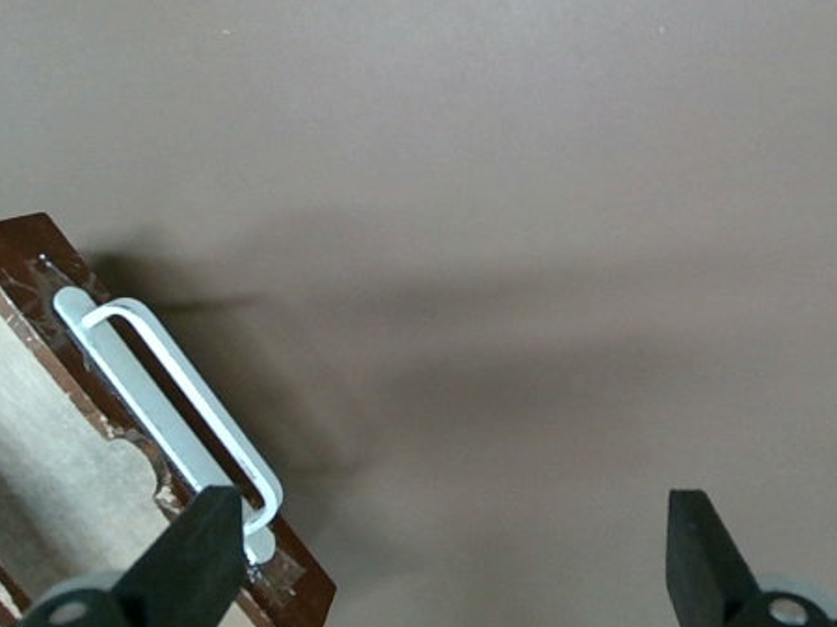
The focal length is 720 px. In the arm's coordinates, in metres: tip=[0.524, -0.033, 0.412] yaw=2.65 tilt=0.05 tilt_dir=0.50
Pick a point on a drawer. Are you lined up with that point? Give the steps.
Drawer: pixel (17, 428)
Going straight down, the gripper lands at: (498, 193)
Gap right in the picture ≈ -0.309 m
Gap up in the picture ≈ -0.130 m
Picture right, in the arm's axes = (cos(yaw), sin(yaw)) = (cos(2.65), sin(2.65)) = (-0.882, 0.472)
Picture up, in the arm's axes = (-sin(yaw), cos(yaw)) = (-0.472, -0.882)
Move = gap right × picture right + gap up × picture up = -0.309 × (-0.882, 0.472) + (-0.130) × (-0.472, -0.882) = (0.334, -0.031) m
Goal = tip + move = (0.524, -0.033) + (0.334, -0.031) = (0.858, -0.064) m
Distance to move = √(0.334² + (-0.031)²) = 0.335 m
Lined up (within 0.02 m)? 0.335 ≥ 0.02, so no
